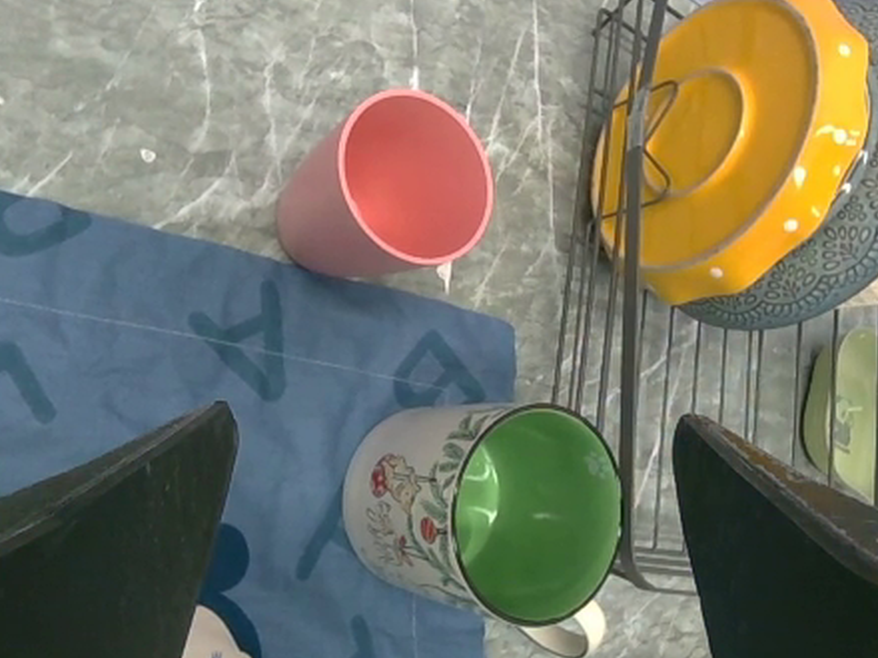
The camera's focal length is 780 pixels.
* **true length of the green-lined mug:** 5.5 inches
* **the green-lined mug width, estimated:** 3.9 inches
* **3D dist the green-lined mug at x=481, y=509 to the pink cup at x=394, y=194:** 7.2 inches
